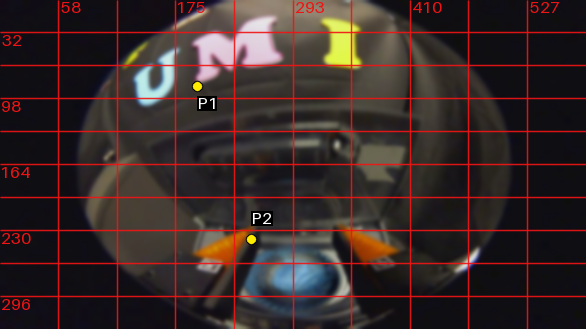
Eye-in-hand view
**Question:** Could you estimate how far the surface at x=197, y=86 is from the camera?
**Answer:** About 42.7cm.

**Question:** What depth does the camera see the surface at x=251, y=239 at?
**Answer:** About 12.0cm.

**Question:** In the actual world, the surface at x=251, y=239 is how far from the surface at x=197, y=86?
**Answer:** About 69.9cm.

